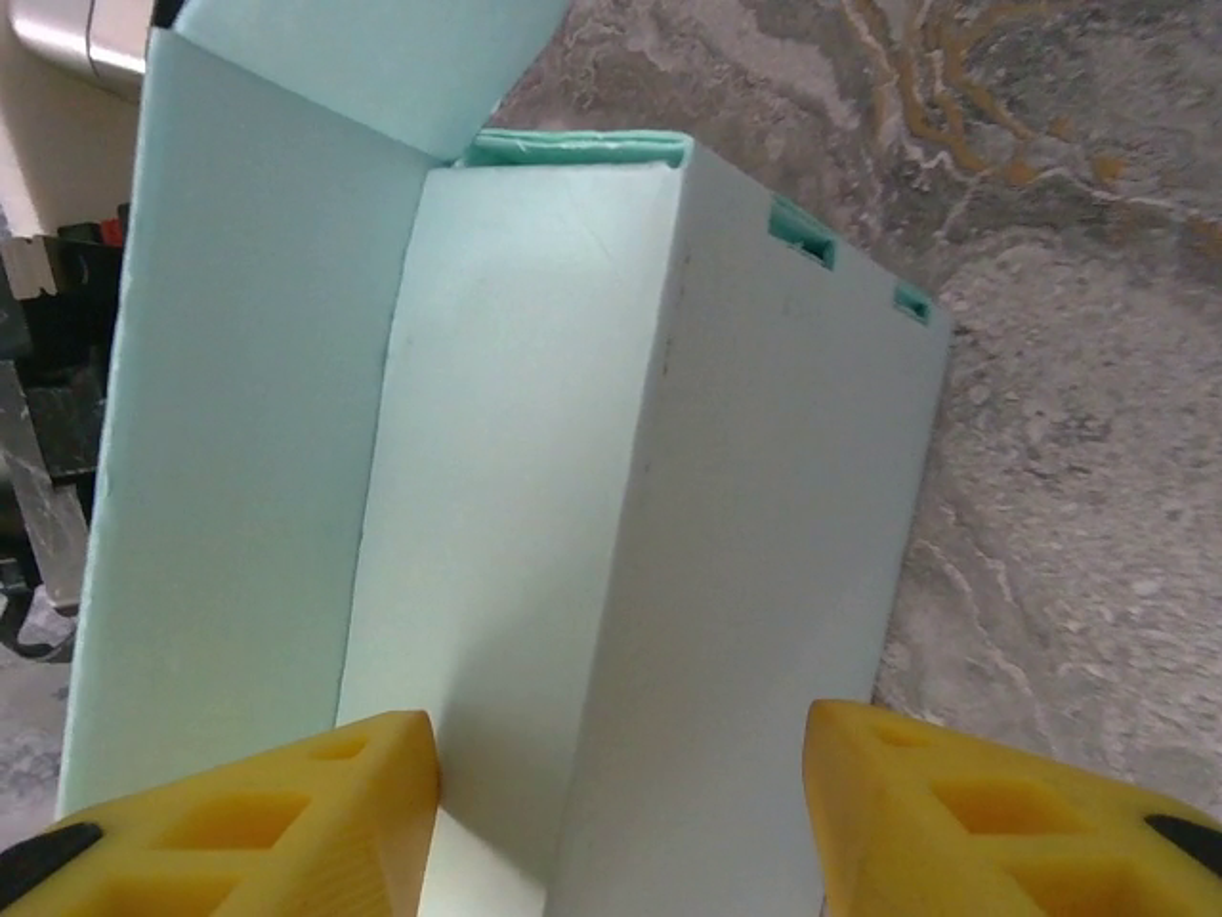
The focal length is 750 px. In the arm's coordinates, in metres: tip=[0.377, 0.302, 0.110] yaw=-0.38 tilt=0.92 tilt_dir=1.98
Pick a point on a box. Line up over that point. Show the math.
Box: at (524, 438)
Where the gripper would land: (622, 741)
Error right in the image: about 0.000 m
Error up in the image: about 0.037 m
Image right, in the arm's axes = (cos(yaw), sin(yaw)) = (cos(-0.38), sin(-0.38)) = (0.929, -0.371)
Image up, in the arm's axes = (-sin(yaw), cos(yaw)) = (0.371, 0.929)
Move = error right * image right + error up * image up = 0.000 * (0.929, -0.371) + 0.037 * (0.371, 0.929) = (0.014, 0.034) m
Goal = tip + move = (0.377, 0.302) + (0.014, 0.034) = (0.391, 0.336) m
Length of the move = sqrt(0.014^2 + 0.034^2) = 0.037 m
Lined up to begin with (within 0.02 m)? 0.037 >= 0.02, so no
